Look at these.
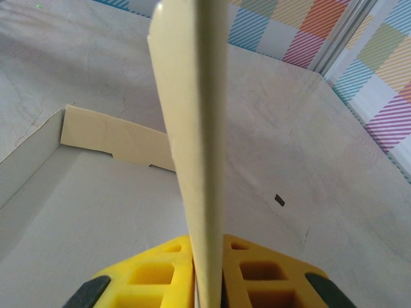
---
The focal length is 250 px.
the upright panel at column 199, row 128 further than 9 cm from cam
no
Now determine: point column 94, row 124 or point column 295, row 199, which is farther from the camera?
point column 295, row 199
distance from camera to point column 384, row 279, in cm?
25.9
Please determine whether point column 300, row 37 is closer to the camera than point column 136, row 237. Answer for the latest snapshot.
no
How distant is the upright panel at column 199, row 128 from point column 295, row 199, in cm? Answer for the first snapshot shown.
28.6
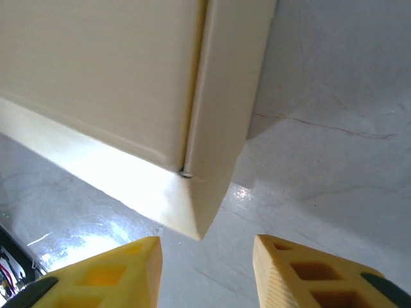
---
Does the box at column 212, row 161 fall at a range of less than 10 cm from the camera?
yes
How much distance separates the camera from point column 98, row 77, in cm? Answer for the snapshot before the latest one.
34.9
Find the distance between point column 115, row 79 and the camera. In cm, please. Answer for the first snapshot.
35.9
